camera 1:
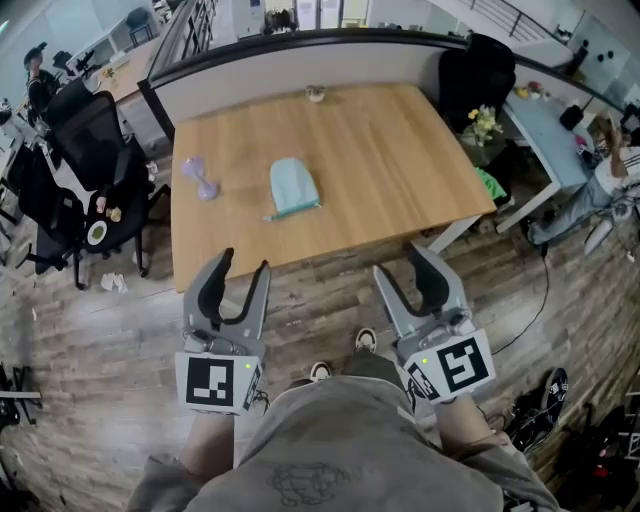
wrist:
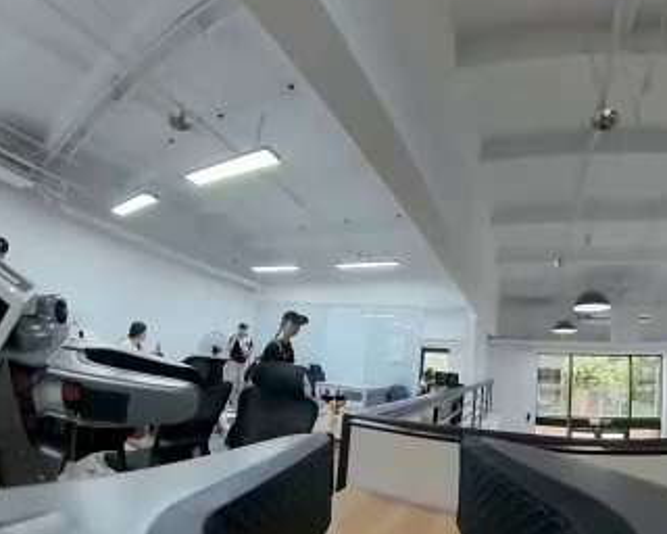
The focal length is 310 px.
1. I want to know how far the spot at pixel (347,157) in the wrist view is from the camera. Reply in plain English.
About 399 cm from the camera.
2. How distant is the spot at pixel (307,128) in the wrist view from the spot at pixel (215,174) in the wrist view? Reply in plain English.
About 117 cm, straight-line.
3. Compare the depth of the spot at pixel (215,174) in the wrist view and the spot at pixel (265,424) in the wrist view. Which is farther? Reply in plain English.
The spot at pixel (215,174) in the wrist view is further.
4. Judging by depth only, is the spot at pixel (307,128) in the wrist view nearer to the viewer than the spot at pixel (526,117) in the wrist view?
no
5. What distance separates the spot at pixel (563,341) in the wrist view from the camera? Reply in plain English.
Close to 546 cm.
